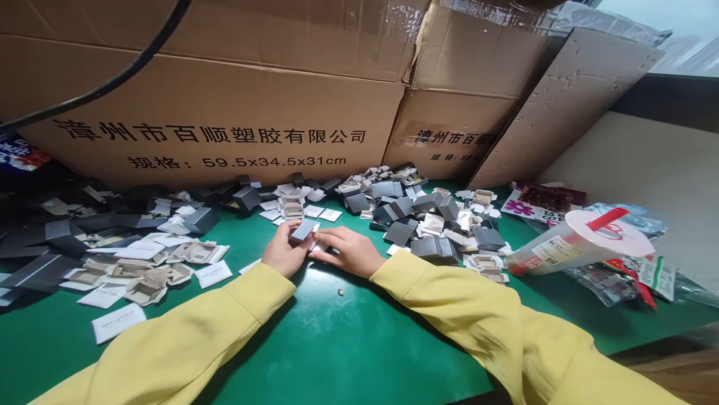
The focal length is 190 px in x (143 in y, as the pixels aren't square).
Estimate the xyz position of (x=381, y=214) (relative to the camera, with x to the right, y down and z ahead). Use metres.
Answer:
(0.048, 0.035, 0.424)

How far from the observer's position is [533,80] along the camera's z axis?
0.400 meters

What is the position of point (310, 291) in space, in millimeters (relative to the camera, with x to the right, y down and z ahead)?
(-77, 184, 295)

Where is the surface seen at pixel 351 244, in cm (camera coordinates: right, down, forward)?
(-1.2, 8.6, 29.3)

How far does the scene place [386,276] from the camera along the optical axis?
281mm

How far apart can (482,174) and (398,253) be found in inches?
17.42

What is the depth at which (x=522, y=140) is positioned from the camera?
0.504m

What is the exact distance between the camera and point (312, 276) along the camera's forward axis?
316 millimetres

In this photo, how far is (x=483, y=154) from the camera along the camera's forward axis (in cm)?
55.8

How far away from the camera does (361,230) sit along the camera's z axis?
412 millimetres

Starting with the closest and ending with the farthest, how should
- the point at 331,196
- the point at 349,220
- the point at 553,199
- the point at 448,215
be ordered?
the point at 448,215, the point at 349,220, the point at 331,196, the point at 553,199

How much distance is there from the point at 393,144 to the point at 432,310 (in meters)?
0.448

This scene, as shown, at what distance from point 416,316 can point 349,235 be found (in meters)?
0.188

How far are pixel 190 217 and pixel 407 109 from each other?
0.499 meters

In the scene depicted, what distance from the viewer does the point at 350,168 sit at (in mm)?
480

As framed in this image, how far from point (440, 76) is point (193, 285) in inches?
24.45

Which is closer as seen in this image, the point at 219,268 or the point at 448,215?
the point at 219,268

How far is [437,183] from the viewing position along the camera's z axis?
2.178ft

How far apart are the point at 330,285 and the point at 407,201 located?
0.251m

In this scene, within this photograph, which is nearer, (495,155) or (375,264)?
(375,264)

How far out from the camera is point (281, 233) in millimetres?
303

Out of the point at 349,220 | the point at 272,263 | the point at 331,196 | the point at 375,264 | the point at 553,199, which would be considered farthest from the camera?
the point at 553,199

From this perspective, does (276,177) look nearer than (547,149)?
Yes
